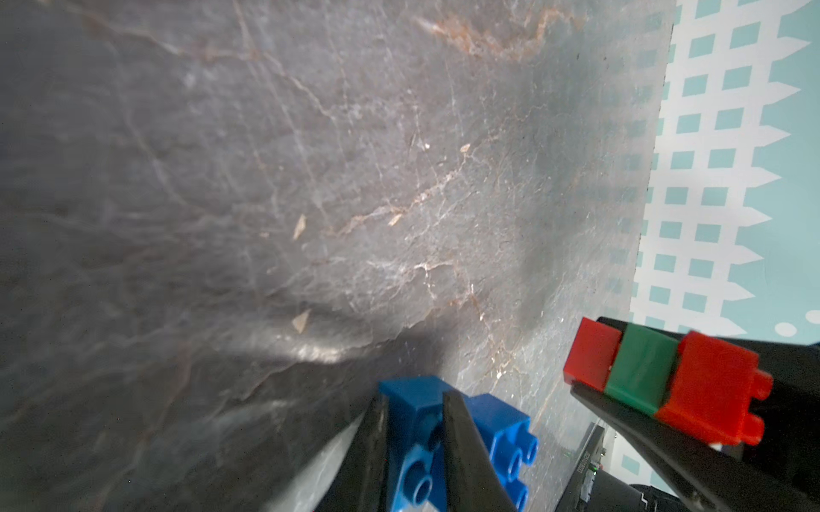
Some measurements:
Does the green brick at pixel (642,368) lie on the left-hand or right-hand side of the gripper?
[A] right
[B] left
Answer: A
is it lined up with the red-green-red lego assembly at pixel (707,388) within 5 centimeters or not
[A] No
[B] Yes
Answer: A
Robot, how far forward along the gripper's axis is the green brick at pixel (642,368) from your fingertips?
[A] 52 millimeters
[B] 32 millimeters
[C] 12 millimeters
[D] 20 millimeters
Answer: B
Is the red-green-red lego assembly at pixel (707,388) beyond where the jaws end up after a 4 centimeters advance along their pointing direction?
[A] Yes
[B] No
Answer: B
